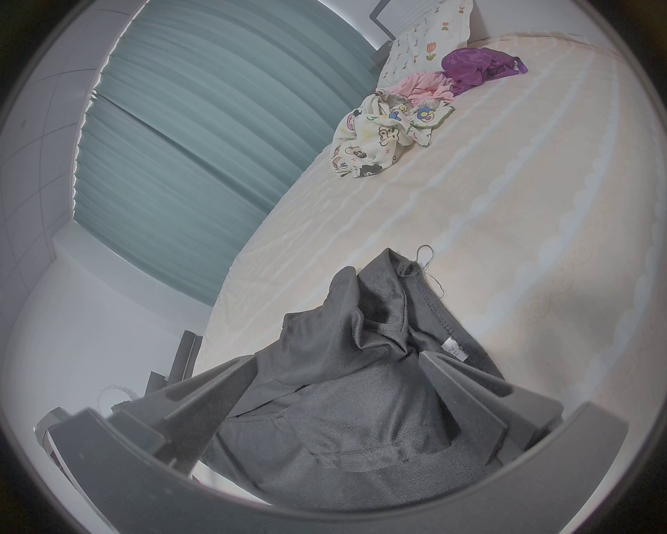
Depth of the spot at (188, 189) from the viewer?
1.284 m
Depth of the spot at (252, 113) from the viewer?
1.033 m
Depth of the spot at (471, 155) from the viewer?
0.161 m
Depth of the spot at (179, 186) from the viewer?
1.237 m
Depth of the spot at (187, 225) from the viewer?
1.483 m
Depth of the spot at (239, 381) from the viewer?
0.070 m
